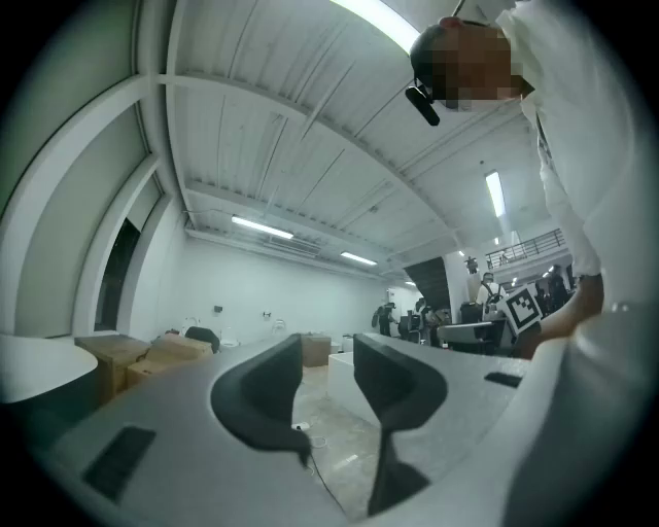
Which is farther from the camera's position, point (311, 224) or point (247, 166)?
point (311, 224)

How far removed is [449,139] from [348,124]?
121.3cm

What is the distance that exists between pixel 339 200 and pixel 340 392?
2810 millimetres

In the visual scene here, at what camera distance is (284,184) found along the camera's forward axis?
2.14 metres

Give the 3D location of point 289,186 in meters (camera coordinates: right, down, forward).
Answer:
(-0.642, -1.144, 2.189)

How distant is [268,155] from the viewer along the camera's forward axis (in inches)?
64.99

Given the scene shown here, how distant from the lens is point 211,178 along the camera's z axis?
1.86 metres

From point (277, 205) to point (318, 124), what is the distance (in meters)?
1.66

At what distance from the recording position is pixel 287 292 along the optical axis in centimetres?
393.0

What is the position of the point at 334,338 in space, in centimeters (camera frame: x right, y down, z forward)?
(6.8, 229.4, 432.5)

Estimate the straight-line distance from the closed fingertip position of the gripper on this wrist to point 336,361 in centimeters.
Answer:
210.7

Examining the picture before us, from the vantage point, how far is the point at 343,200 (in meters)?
2.45

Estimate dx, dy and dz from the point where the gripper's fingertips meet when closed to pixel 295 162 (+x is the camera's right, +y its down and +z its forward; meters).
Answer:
(-0.487, -1.348, 1.672)

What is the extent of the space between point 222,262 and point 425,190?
171.90 inches

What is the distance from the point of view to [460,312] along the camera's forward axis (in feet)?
11.58

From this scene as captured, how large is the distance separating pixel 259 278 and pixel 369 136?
361.0 centimetres

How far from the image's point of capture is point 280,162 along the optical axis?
175.9 centimetres

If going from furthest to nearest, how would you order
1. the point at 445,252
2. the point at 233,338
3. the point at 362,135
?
the point at 445,252
the point at 233,338
the point at 362,135

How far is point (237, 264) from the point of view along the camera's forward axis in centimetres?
340.0

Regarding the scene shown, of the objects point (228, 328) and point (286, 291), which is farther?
point (286, 291)

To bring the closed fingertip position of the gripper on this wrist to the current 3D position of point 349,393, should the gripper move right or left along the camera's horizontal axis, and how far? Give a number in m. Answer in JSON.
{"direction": "right", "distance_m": 0.201}

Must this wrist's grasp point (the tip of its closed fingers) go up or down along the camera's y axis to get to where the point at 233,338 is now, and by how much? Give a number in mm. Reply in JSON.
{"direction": "down", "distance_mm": 1535}

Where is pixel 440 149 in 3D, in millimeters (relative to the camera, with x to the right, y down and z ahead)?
(1340, -1386, 1431)

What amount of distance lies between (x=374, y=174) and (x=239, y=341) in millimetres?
4177

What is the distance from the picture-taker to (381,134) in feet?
4.56

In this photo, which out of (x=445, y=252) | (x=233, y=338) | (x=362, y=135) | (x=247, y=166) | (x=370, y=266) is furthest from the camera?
(x=370, y=266)

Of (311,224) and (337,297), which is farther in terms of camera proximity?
(337,297)
